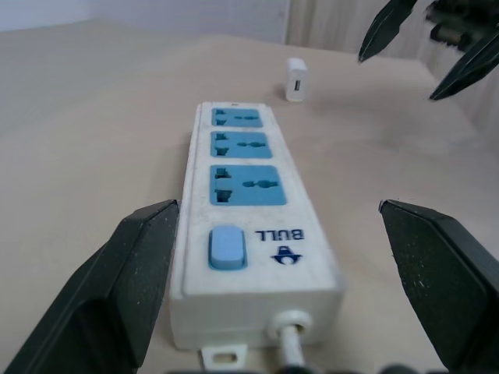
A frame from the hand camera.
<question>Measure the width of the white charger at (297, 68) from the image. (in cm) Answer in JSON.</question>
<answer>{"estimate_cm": 2}</answer>
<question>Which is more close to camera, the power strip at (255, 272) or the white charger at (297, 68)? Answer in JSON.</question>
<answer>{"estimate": "power strip"}</answer>
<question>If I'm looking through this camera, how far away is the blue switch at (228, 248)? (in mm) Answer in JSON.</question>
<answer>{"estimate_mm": 106}</answer>
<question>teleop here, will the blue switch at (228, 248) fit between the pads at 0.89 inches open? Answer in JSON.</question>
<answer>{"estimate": true}</answer>
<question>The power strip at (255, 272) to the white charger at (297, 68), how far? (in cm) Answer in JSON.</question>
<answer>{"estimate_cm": 27}</answer>
